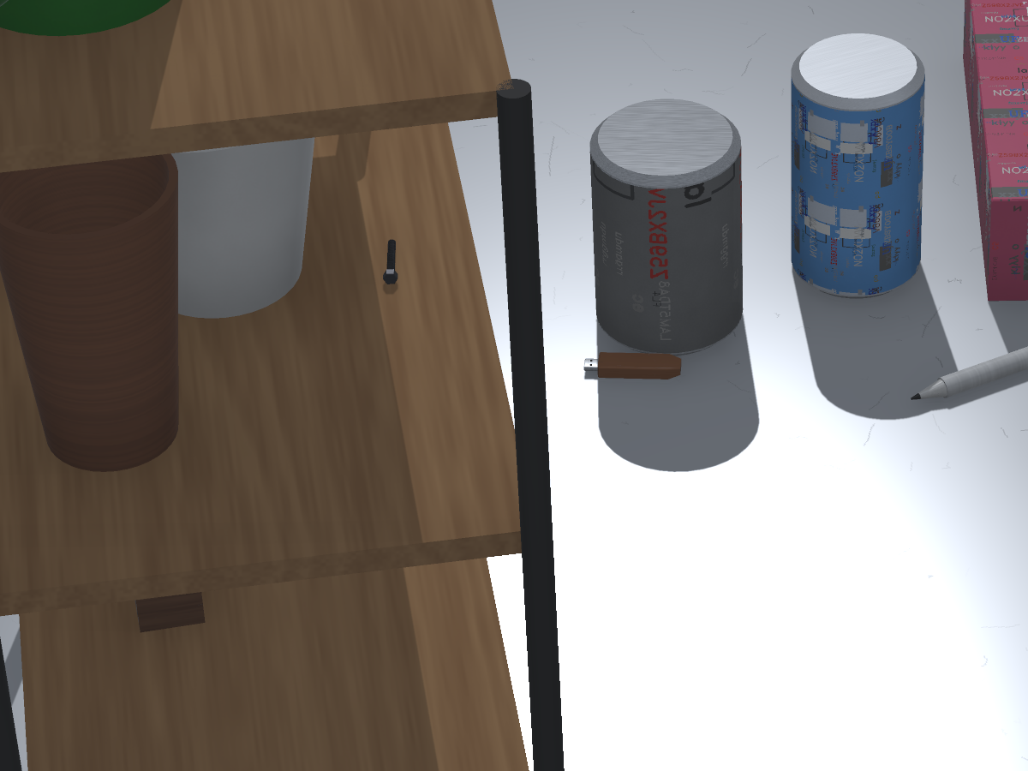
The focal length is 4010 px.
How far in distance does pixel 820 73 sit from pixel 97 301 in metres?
0.729

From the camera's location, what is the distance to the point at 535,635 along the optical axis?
1360 millimetres

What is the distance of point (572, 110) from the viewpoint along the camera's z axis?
2176 millimetres

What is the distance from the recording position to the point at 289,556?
1.332m

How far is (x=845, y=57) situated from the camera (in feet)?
6.513

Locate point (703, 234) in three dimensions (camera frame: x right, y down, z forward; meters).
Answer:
(0.092, -0.074, 1.955)

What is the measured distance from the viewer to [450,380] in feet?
4.602

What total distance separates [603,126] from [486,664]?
1.588 ft

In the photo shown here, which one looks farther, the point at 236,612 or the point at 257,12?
the point at 236,612

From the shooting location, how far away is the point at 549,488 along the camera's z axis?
132.4cm

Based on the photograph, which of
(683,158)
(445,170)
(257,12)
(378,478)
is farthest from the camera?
(683,158)

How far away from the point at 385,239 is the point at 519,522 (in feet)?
0.561

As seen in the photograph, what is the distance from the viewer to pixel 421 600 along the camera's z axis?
158.0 centimetres

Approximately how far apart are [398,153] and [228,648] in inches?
8.17

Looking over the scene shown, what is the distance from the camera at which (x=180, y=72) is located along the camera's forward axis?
1.244 metres

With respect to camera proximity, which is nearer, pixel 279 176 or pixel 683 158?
pixel 279 176

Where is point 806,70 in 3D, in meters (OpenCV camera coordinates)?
(0.144, -0.155, 1.978)
